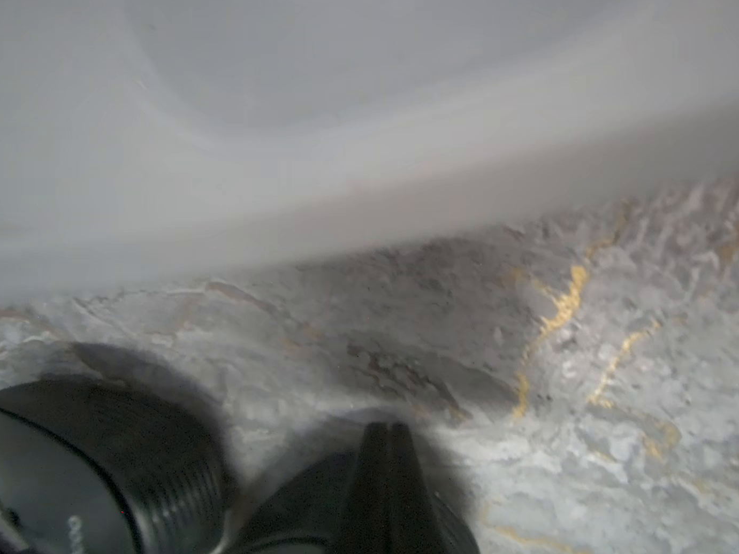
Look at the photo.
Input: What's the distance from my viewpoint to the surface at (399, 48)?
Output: Around 3.3 inches.
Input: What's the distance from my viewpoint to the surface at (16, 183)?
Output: Around 4.8 inches.
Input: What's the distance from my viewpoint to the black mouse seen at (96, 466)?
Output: Around 4.3 inches.
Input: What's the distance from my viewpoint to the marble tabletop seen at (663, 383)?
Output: Around 3.7 inches.
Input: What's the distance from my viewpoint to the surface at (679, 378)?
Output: Around 3.6 inches.
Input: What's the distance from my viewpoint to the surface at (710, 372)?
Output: Around 3.5 inches.
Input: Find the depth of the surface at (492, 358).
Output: Around 4.0 inches.
